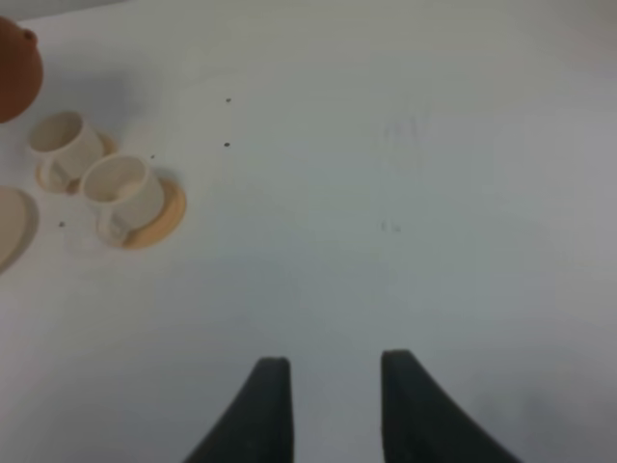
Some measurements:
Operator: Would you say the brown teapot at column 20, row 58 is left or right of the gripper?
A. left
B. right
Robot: A
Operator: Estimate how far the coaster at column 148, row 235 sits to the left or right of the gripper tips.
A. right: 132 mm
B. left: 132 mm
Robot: B
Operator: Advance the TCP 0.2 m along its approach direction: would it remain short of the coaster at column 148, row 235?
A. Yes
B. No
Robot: A
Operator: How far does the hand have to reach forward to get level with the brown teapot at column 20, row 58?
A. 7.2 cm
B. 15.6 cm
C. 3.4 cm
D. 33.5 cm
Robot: D
